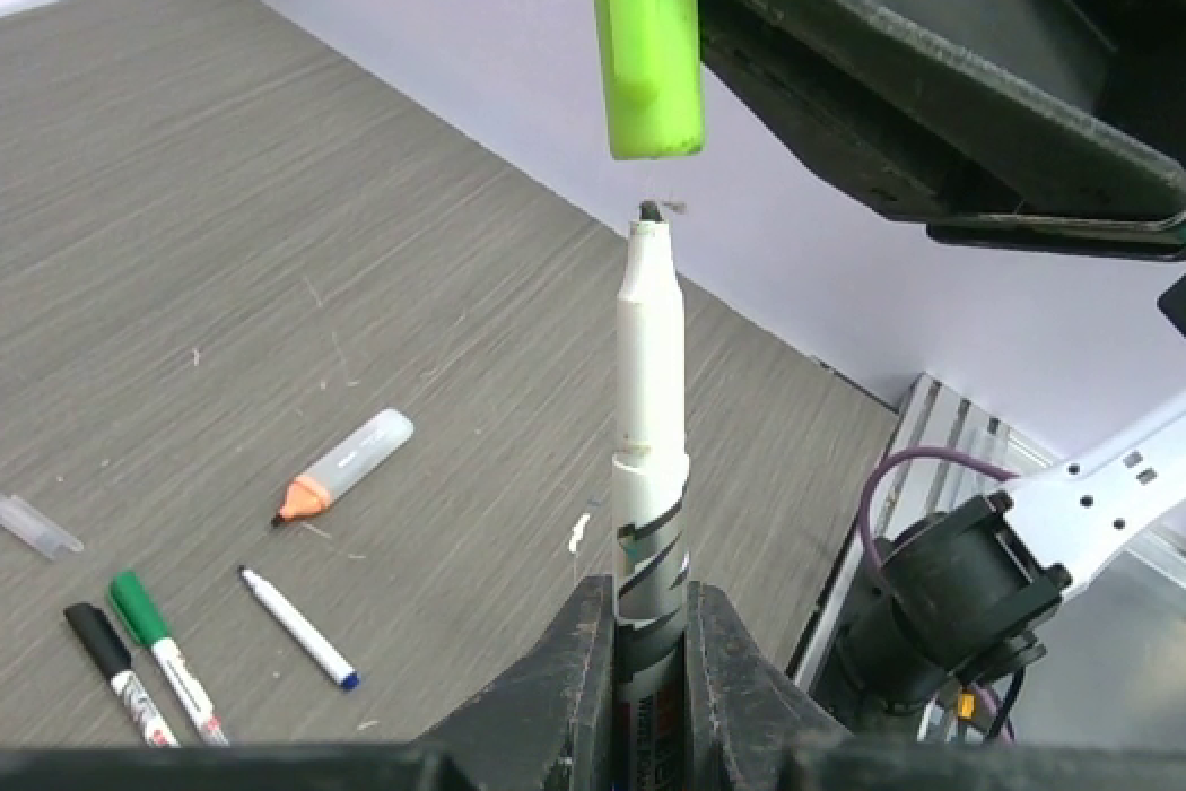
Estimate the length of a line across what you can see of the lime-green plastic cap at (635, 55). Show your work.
Real span ≈ 1.1 cm
Edges: (599, 58), (698, 51)
Span in pixels = √((698 − 599)² + (58 − 51)²) = 99 px
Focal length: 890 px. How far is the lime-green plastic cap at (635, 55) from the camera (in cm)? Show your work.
Depth = focal length × real span ÷ span in pixels = 890 × 1.1 ÷ 99 = 9.9 cm
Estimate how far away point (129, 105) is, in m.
0.618
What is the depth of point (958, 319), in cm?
72.5
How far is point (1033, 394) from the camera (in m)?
0.744
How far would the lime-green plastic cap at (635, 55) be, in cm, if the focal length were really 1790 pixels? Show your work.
Depth = focal length × real span ÷ span in pixels = 1790 × 1.1 ÷ 99 = 19.9 cm
